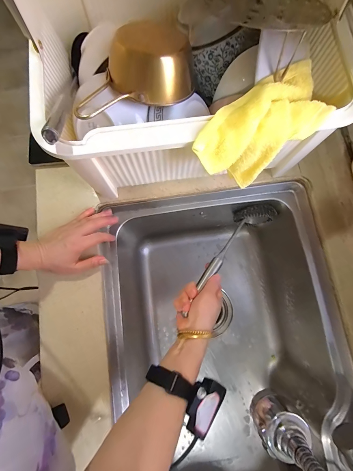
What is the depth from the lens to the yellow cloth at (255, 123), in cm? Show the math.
Edges: (194, 154), (310, 60)
Actual size parallel to the image plane ≈ 19.8 cm
Apparent size = √((310 − 194)² + (154 − 60)²) = 149 px
Focal length ≈ 230 px
Distance from the camera = focal length × actual size / apparent size = 230 × 19.8 / 149 = 30.6 cm
